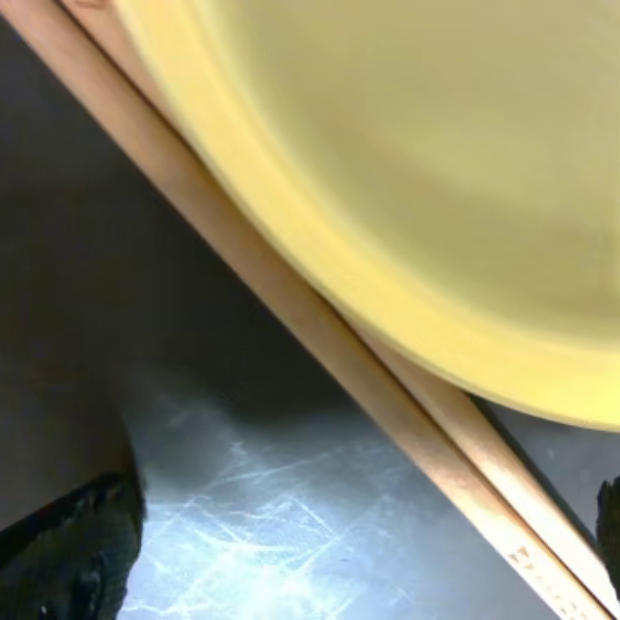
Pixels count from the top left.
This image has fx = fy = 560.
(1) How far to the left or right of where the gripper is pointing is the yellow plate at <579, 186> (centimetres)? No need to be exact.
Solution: right 4 centimetres
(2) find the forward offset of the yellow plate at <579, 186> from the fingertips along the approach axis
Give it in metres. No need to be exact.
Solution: 0.03 metres
